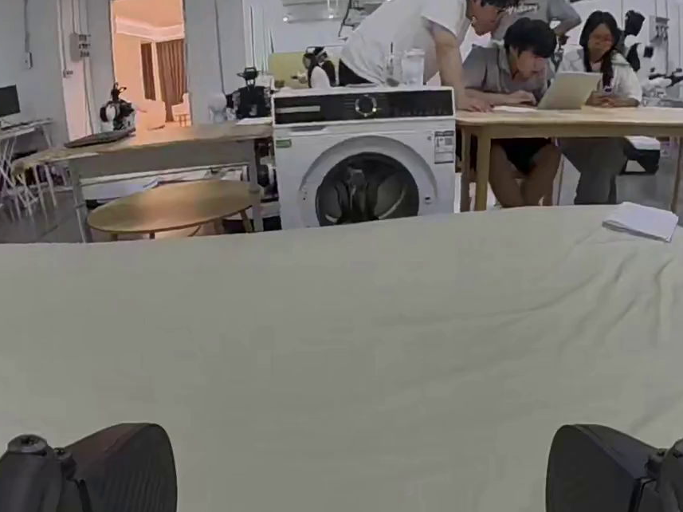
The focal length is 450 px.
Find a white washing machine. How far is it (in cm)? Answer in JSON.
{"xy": [356, 152], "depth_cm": 141.8}
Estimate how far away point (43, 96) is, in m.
4.87
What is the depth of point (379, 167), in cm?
147.2
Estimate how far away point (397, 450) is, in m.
0.37
